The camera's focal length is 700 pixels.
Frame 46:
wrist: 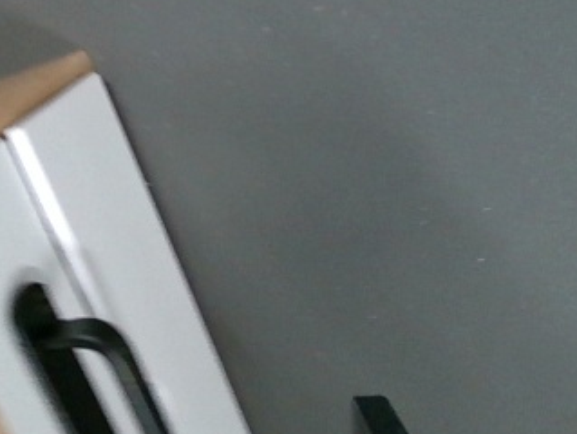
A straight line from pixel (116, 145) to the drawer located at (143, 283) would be 8 cm long.
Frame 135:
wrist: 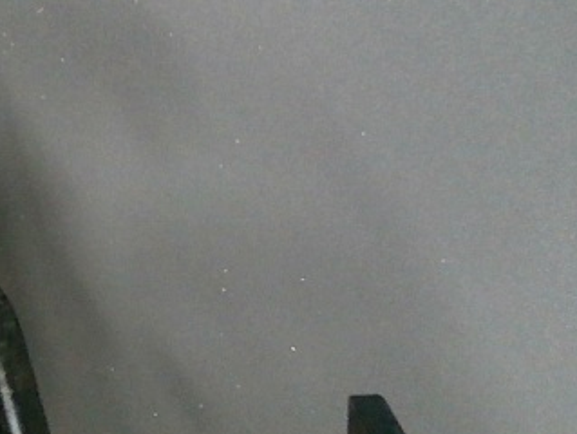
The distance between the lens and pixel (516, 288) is 30 cm.
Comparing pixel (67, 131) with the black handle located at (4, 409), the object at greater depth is pixel (67, 131).
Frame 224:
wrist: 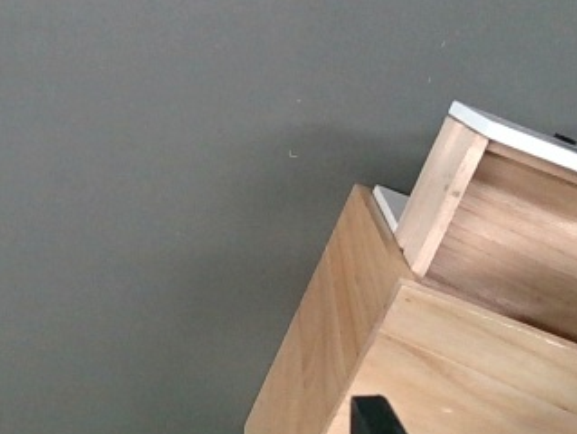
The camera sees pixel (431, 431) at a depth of 43 cm.
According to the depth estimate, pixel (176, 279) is 62 cm from the camera.
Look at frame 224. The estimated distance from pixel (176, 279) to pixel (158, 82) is 18 cm.
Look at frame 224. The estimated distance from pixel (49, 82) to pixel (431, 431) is 39 cm.
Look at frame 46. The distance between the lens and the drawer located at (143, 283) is 37 cm.
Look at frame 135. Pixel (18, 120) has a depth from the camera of 29 cm.
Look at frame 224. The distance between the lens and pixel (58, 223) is 60 cm.
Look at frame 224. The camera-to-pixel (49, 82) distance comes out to 56 cm.
